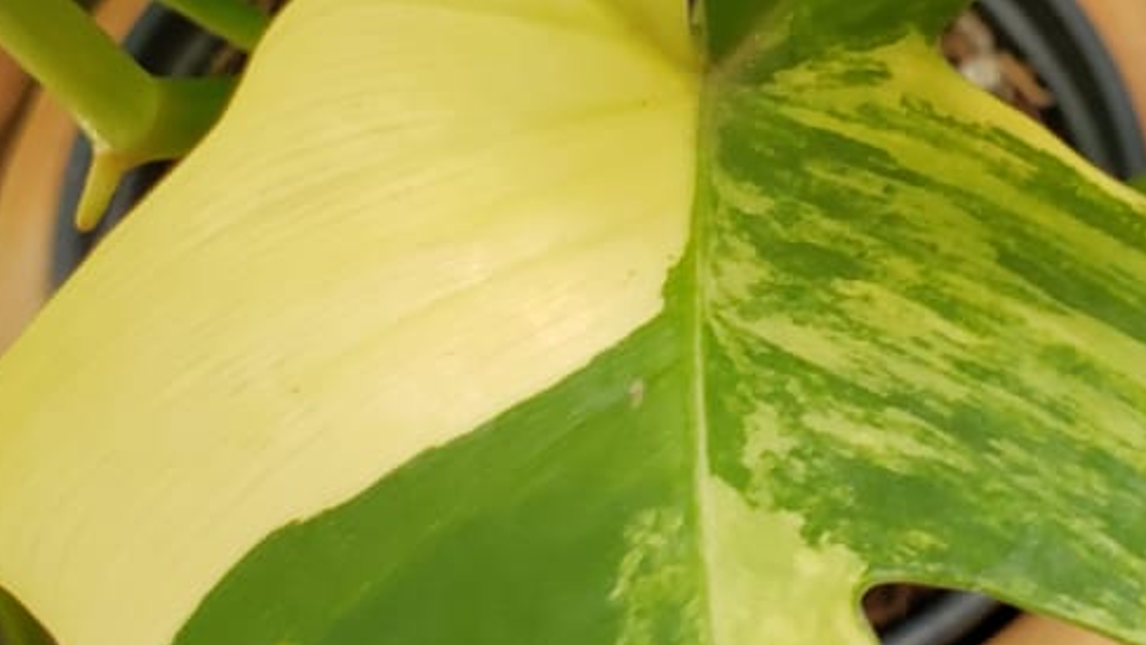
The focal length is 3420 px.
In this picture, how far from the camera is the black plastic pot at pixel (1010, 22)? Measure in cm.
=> 53.3
